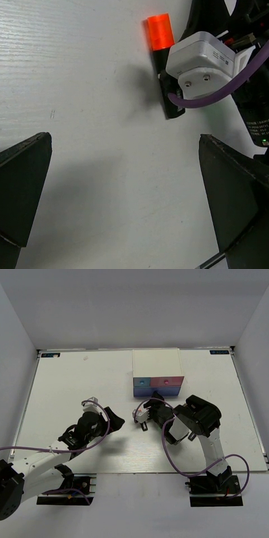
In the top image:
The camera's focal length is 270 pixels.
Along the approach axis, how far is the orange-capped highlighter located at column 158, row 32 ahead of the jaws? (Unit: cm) 14.0
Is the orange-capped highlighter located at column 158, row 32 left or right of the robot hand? right
